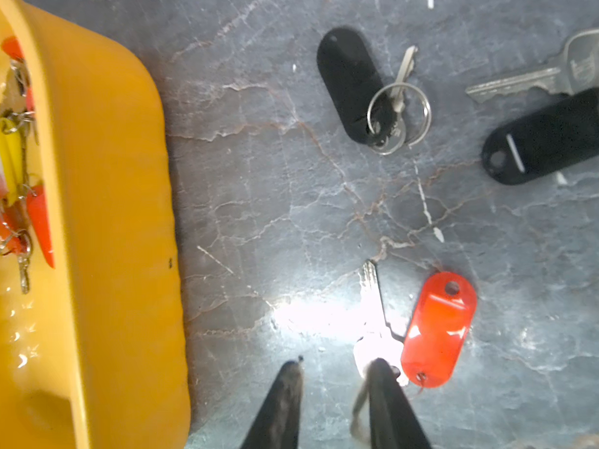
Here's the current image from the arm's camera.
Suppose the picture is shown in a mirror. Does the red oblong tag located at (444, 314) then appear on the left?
yes
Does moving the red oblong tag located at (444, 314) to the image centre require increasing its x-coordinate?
no
